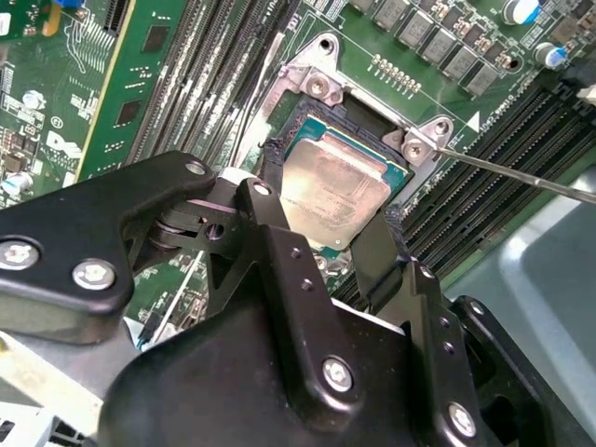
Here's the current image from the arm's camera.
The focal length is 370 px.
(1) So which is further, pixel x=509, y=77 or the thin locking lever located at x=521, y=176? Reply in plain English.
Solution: The more distant is pixel x=509, y=77.
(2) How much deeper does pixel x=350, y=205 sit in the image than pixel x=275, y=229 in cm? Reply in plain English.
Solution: Pixel x=350, y=205 is 6.0 cm farther back.
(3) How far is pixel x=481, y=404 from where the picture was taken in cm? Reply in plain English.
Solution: The depth is 9.6 cm.
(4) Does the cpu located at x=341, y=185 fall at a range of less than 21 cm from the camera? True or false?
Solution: True.
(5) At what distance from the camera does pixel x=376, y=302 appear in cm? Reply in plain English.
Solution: Roughly 12.7 cm from the viewpoint.
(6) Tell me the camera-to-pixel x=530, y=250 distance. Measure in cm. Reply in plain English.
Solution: Its depth is about 16.5 cm.
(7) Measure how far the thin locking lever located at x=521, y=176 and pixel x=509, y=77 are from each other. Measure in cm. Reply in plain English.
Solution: Roughly 5.3 cm in a straight line.
